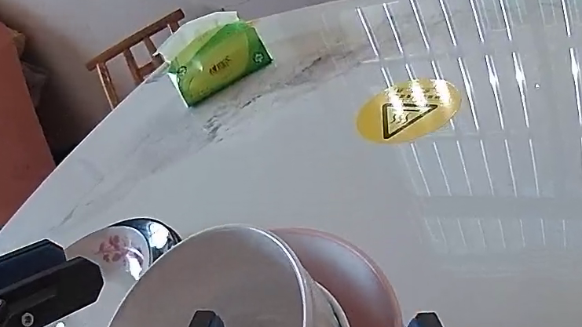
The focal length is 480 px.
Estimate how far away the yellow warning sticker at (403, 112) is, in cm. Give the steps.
Actual size ~ 9.8 cm
Endpoints: (357, 129), (458, 92)
Apparent size = sqrt((458 - 357)**2 + (129 - 92)**2) = 108 px
Distance = focal length * actual size / apparent size = 480 * 9.8 / 108 = 43.6 cm
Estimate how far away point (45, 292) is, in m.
0.153
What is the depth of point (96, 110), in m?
2.300
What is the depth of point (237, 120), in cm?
55.4
